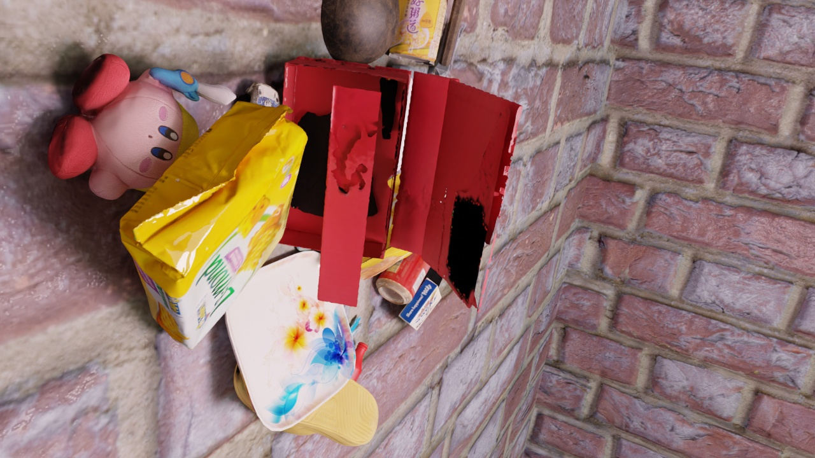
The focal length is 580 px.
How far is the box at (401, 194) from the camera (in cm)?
62.4
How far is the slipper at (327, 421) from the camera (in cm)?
77.2
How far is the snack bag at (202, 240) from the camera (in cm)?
50.0
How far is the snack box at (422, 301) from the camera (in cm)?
104.8
